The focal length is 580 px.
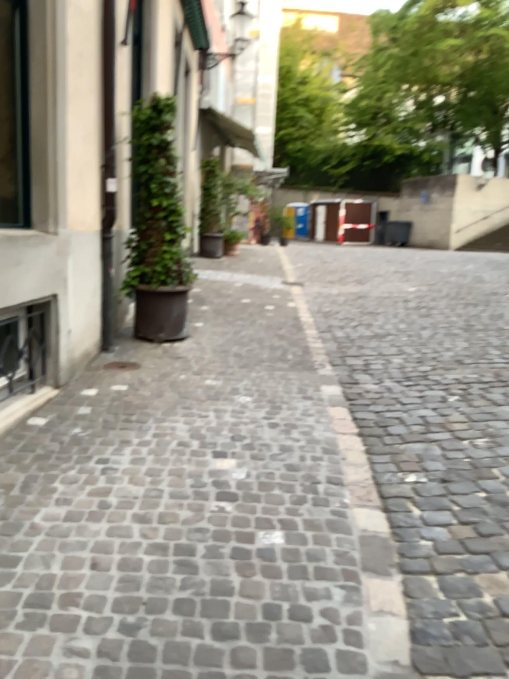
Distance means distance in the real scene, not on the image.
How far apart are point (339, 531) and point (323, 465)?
61cm

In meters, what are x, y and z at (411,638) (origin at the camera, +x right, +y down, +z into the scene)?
(0.52, 1.00, 1.93)

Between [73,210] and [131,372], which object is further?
[131,372]

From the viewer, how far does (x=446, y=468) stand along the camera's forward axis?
3101mm

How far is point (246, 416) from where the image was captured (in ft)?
11.9

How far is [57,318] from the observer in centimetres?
385

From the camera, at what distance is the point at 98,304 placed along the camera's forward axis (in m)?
4.45

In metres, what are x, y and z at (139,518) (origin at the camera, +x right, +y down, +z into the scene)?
(-0.49, 0.77, 2.49)

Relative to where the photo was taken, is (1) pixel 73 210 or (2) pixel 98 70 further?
(2) pixel 98 70

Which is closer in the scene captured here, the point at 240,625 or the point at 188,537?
the point at 240,625

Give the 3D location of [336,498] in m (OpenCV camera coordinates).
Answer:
(0.39, 0.76, 2.77)

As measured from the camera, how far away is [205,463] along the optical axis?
300cm

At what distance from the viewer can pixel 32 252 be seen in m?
3.34

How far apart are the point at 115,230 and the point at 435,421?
298 centimetres

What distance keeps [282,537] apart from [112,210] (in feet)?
10.8

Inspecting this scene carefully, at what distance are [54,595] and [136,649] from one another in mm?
393

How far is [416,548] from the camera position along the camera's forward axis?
241 cm

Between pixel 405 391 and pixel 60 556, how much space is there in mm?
2837

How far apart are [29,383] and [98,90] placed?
2250mm

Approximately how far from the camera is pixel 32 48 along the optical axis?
3533mm

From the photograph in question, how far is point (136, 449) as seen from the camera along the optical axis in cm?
311

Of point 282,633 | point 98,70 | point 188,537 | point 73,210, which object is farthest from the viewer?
point 98,70

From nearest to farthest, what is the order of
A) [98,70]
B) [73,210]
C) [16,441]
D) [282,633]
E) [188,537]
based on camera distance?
[282,633] → [188,537] → [16,441] → [73,210] → [98,70]
